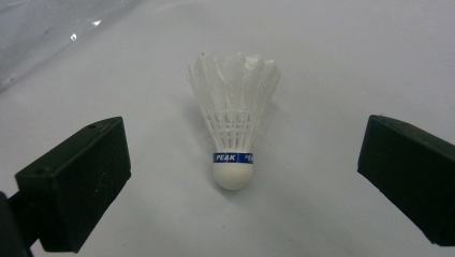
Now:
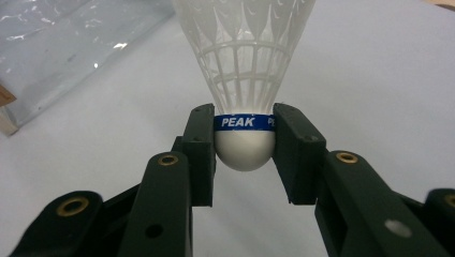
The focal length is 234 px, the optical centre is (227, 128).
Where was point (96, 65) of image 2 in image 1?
[73, 37]
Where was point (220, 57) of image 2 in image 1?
moved
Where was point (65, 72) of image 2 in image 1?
[41, 45]
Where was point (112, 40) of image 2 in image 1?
[89, 16]
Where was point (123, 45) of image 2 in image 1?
[102, 20]
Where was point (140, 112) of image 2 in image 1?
[115, 82]
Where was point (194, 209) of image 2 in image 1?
hidden
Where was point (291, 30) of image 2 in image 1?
moved
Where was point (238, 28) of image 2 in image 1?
moved
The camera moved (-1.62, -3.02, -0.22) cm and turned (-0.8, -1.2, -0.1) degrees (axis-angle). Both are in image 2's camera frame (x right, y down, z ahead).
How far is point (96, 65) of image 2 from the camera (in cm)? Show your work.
In image 1: (73, 37)
Lens distortion: small
With the camera's turn undone = (73, 37) rotated by (0.8, 1.2, 0.1) degrees = (79, 34)
Disparity in y = 34 - 65 = -31 px
Pixels from centre = 34 - 128 = -94 px
Depth = (focal length · move down - pixels from centre · move ahead) / disparity = (234 · (-3.02) - (-94) · (-0.22)) / (-31) = (-706.68 - 20.68) / (-31) = -727.36 / (-31) = 23.5 cm
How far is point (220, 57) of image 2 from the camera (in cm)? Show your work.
In image 1: it moved, so can't triangulate
Estimated depth ≈ 9.4 cm
